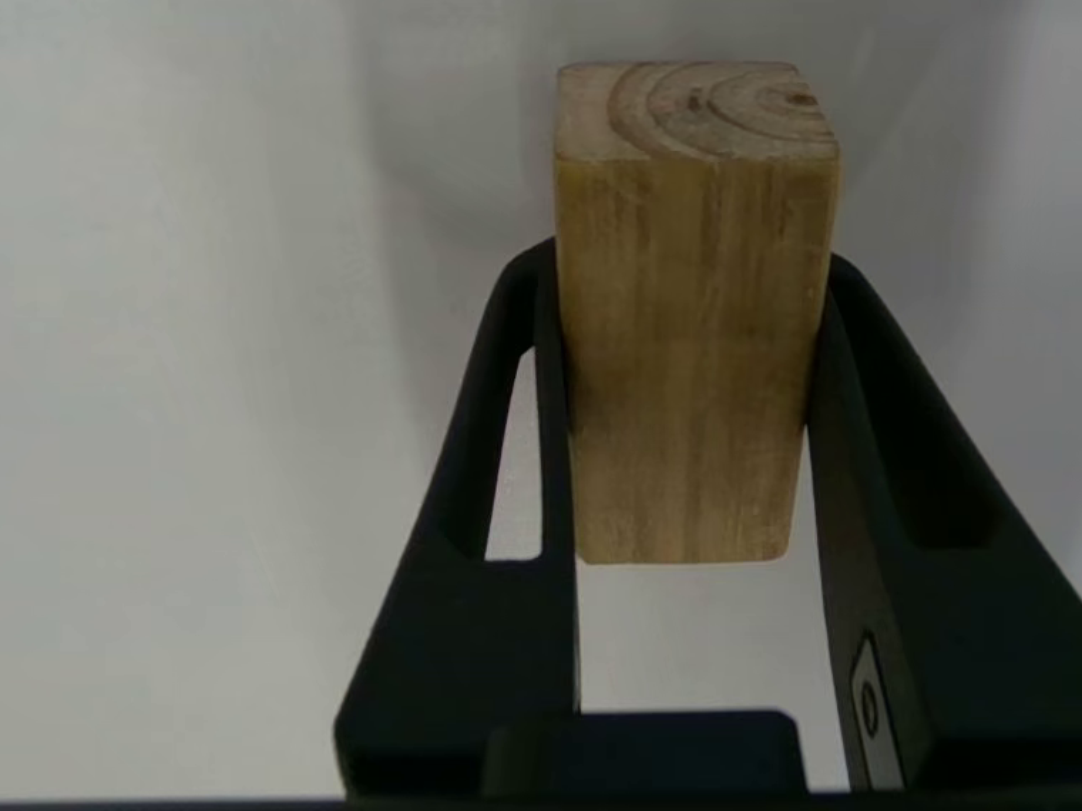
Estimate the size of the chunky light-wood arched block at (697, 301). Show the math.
True size ≈ 6.4 cm
Edge pixels: (697, 61), (697, 562)
Size in pixels = 562 - 61 = 501 px
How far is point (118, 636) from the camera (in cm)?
17.7
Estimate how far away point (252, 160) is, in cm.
12.7
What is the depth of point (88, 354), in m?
0.143
